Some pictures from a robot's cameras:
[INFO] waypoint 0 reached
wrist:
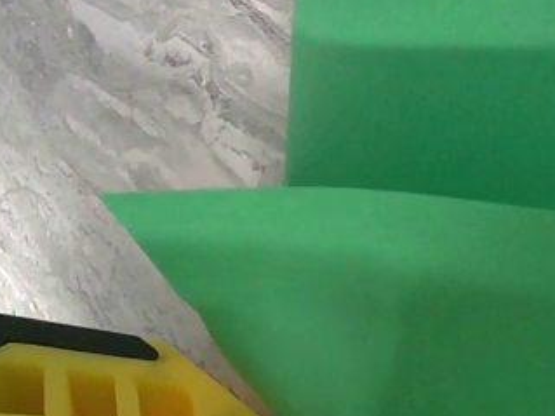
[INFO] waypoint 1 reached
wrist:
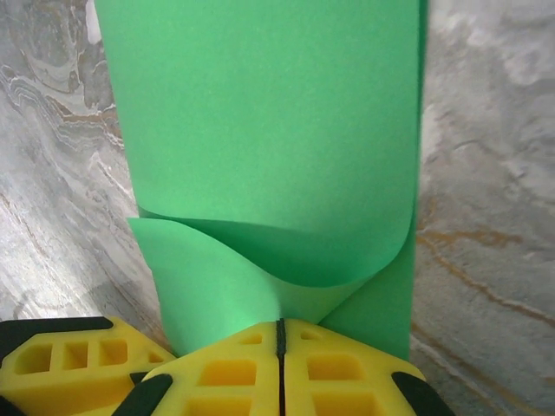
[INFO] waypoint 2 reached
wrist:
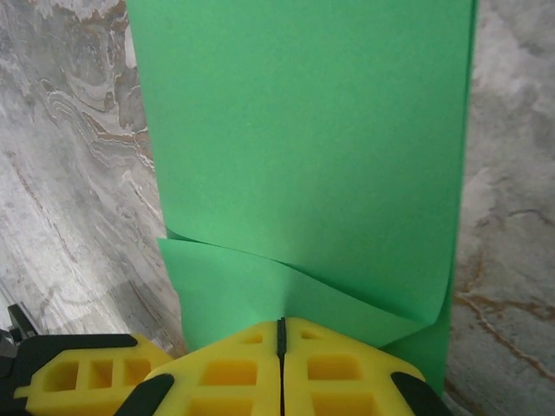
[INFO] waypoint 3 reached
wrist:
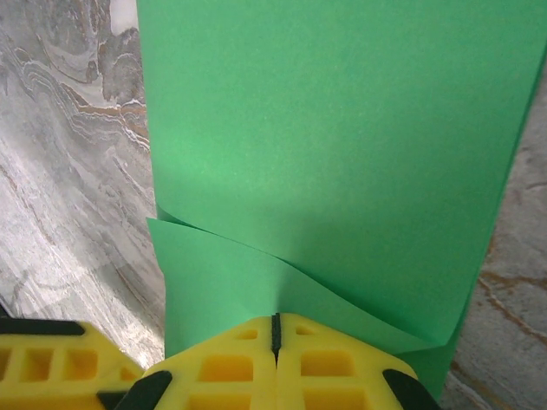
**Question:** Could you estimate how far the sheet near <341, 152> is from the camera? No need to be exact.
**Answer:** 69 millimeters

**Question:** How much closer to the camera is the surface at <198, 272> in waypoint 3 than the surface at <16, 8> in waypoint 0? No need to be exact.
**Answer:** 54 millimeters

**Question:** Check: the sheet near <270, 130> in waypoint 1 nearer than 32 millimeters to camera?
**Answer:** no

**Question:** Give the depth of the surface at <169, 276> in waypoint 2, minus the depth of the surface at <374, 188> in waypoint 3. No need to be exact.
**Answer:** 63 millimeters

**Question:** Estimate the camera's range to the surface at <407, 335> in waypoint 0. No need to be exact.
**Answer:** 82 millimeters

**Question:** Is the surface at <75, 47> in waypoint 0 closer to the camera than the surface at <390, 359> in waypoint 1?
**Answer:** no

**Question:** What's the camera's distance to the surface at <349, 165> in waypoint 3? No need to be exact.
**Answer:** 69 millimeters

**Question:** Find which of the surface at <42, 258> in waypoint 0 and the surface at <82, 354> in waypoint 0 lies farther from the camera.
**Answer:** the surface at <42, 258> in waypoint 0

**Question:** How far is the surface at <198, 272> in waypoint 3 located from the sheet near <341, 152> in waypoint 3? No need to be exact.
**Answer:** 67 millimeters

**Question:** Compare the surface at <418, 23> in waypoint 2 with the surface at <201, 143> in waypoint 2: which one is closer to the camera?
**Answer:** the surface at <418, 23> in waypoint 2

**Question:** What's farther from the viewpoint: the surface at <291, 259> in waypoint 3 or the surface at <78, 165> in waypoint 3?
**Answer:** the surface at <78, 165> in waypoint 3

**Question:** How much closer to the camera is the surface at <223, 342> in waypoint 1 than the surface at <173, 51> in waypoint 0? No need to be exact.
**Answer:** 53 millimeters

